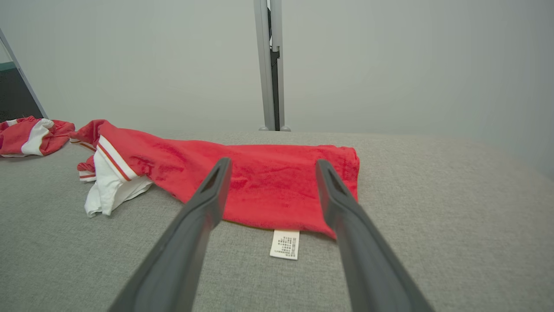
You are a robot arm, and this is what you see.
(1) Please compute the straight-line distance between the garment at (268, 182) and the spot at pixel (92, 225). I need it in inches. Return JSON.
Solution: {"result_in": 8.2}
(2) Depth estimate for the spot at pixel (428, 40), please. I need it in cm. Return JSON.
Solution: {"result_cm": 55.5}
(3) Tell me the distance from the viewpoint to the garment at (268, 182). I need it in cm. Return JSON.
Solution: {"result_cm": 25.4}
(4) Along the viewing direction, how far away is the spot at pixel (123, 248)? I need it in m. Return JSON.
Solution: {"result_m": 0.207}
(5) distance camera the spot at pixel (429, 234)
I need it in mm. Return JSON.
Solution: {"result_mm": 205}
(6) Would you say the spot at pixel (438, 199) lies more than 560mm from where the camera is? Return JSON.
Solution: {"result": false}
